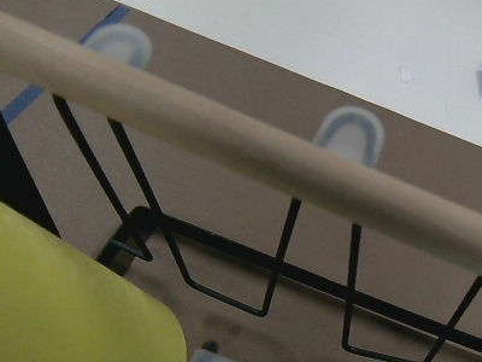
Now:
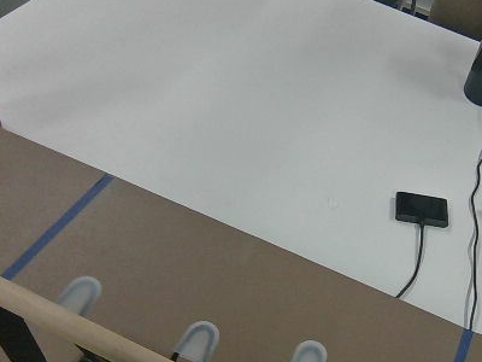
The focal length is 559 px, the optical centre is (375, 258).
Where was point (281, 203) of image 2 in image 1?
[343, 75]
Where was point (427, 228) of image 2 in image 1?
out of view
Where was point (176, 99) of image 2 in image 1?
out of view
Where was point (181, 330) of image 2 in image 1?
[249, 208]
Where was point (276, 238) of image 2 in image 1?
hidden
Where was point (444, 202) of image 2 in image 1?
out of view
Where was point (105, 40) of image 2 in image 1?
out of view
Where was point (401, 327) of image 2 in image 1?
out of view
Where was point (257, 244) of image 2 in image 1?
[339, 98]
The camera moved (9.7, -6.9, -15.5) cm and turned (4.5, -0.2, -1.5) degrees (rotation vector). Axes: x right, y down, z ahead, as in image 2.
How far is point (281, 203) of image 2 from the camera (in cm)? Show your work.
Match in image 1: (343, 75)
Lens distortion: small
Without the rotation = (343, 75) rotated by (-4.5, 0.2, 1.5) degrees = (350, 122)
Disparity in y = 122 - 203 = -81 px
Pixels from centre = 122 - 258 = -136 px
Depth = (focal length * move down - pixels from centre * move ahead) / disparity = (559 * (-6.9) - (-136) * (-15.5)) / (-81) = (-3857.1 - 2108) / (-81) = -5965.1 / (-81) = 73.6 cm
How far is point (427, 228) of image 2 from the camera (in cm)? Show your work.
Match in image 1: out of view, so can't triangulate
Estimated depth: about 76.1 cm
